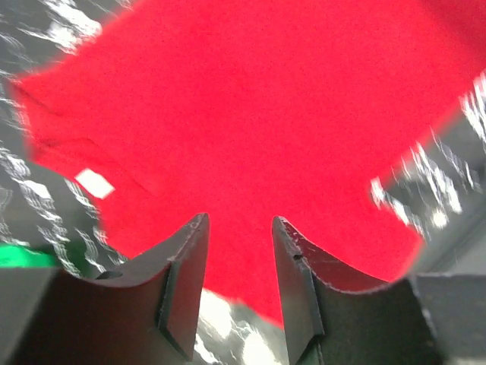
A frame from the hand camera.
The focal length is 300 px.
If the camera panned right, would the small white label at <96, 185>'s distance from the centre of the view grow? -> Yes.
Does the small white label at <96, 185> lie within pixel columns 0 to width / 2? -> Yes.
